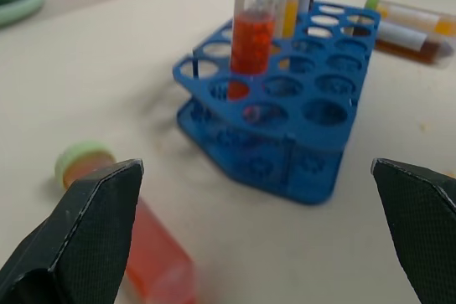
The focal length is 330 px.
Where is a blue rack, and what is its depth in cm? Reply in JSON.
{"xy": [277, 140], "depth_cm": 18.6}
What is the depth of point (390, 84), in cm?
32.0
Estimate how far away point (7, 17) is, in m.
0.40
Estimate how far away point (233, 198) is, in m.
0.21
